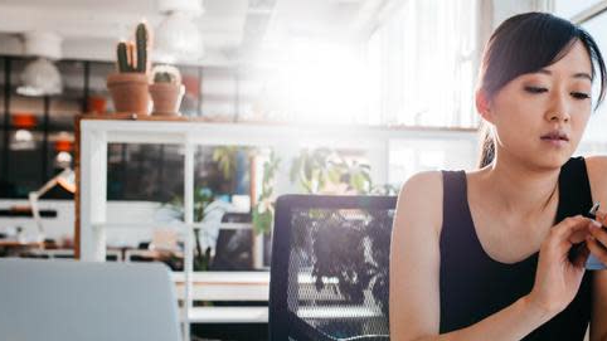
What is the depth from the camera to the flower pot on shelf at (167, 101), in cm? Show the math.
Edges: (149, 92), (185, 92)
Actual size across the view ≈ 14.8 cm
Size in pixels = 185 - 149 = 36 px
Focal length ≈ 740 px
Distance from the camera = focal length · actual size / size in pixels = 740 · 14.8 / 36 = 304.2 cm
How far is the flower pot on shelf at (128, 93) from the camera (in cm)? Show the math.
Edges: (106, 86), (148, 86)
Actual size across the view ≈ 17.1 cm
Size in pixels = 148 - 106 = 42 px
Distance from the camera = focal length · actual size / size in pixels = 740 · 17.1 / 42 = 301.3 cm
